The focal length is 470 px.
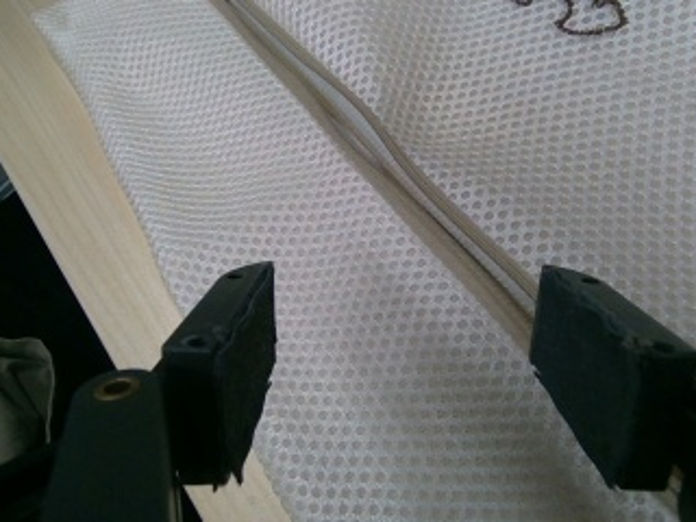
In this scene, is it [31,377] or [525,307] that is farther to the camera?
[31,377]

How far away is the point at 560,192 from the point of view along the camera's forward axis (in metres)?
0.14

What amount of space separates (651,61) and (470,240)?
81 millimetres

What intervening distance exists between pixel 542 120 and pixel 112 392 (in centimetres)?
14.4

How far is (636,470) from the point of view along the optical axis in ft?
0.23

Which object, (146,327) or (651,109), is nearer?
(651,109)

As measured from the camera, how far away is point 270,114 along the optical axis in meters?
0.19

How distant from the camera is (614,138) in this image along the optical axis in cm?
14.3

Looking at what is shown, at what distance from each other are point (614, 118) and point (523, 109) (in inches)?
1.09

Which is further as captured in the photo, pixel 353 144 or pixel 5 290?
pixel 5 290

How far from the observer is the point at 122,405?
2.50 inches

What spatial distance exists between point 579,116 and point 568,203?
0.100 feet

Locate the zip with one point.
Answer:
(388,164)

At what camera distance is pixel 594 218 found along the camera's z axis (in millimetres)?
137

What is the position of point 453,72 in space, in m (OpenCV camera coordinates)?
(0.038, -0.068, 0.169)

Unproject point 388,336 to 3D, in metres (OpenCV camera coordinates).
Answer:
(0.012, 0.023, 0.144)

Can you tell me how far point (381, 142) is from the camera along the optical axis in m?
0.16

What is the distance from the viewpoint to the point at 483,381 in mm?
131
